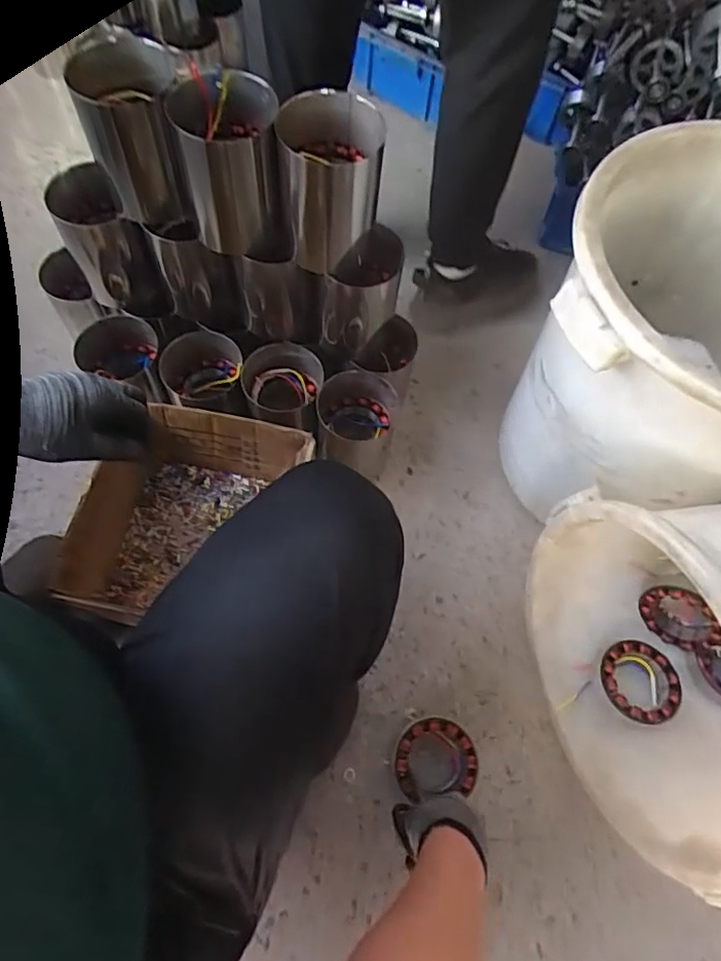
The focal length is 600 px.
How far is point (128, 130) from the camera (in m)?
0.704
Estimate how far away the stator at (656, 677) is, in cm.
84.0
